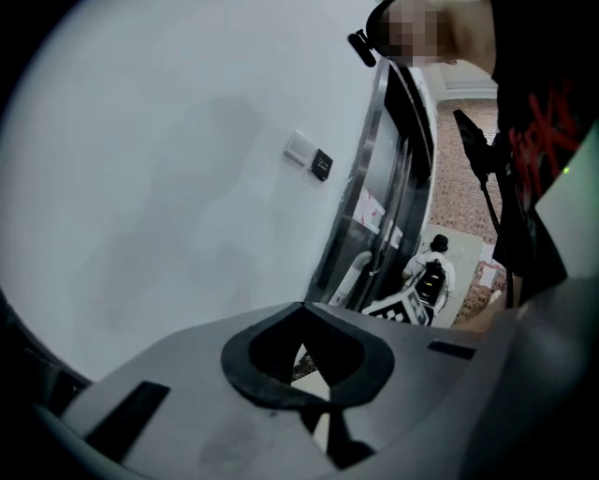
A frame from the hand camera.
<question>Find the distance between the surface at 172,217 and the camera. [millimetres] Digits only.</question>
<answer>269</answer>
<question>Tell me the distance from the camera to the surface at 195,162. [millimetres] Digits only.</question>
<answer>267</answer>
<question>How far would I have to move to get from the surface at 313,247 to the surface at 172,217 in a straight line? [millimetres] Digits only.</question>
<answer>481</answer>
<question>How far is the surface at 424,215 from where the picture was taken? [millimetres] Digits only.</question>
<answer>2079</answer>
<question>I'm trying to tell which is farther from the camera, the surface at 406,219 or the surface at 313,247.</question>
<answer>surface at 406,219</answer>
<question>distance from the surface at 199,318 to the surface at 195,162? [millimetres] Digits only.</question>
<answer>451</answer>
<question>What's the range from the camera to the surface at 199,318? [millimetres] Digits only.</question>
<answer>360</answer>
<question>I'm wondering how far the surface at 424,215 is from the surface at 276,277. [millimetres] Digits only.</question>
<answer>2877</answer>
